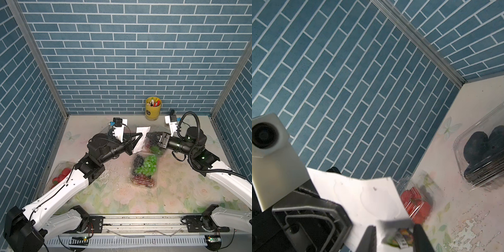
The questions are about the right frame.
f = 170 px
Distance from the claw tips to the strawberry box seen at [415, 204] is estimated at 449 mm.
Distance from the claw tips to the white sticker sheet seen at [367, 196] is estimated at 24 mm.
